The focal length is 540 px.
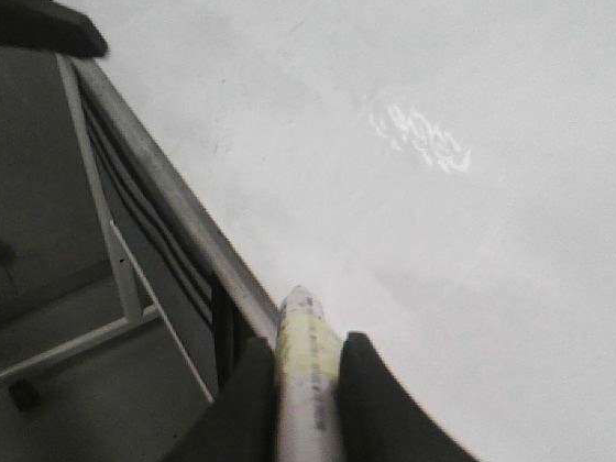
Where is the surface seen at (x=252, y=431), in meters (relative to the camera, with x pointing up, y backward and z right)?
(-0.029, -0.078, -0.008)

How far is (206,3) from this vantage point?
38.9cm

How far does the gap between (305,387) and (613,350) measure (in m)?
0.15

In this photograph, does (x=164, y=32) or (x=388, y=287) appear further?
(x=164, y=32)

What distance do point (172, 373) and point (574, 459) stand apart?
1.13 metres

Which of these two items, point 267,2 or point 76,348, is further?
point 76,348

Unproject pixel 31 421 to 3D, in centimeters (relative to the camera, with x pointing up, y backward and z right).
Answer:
(-40.3, -114.9, -58.4)

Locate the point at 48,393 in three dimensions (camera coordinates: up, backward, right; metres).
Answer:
(-0.356, -1.192, -0.568)

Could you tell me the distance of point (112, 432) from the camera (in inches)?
44.75

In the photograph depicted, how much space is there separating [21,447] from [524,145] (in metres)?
1.21

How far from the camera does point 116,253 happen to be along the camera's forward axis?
3.447ft

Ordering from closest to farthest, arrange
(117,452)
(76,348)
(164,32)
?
(164,32)
(117,452)
(76,348)

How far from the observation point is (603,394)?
0.20 m

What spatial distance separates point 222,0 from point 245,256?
0.18 m

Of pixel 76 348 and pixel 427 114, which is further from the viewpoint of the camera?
pixel 76 348

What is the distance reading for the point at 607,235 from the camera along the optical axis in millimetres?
205

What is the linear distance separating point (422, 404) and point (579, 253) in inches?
3.67

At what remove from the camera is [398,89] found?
0.897 feet

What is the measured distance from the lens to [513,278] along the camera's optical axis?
225 millimetres

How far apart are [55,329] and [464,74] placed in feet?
4.19

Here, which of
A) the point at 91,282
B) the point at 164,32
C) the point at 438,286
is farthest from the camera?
the point at 91,282

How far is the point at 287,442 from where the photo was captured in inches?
3.44

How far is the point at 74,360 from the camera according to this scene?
4.086ft
